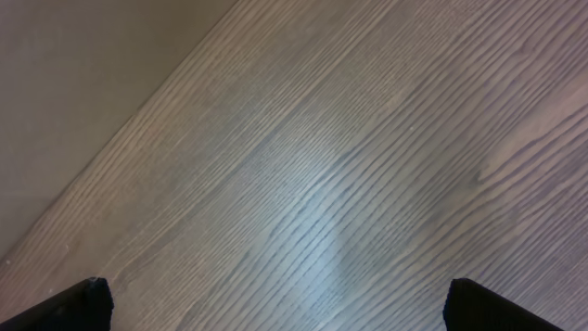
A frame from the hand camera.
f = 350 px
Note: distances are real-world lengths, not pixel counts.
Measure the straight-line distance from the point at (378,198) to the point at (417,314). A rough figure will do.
Approximately 131 millimeters.

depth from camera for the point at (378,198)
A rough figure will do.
Approximately 412 millimeters.

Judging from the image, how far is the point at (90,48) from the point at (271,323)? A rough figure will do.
Approximately 376 millimeters.

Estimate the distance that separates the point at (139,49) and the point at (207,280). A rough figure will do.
Approximately 301 millimeters.

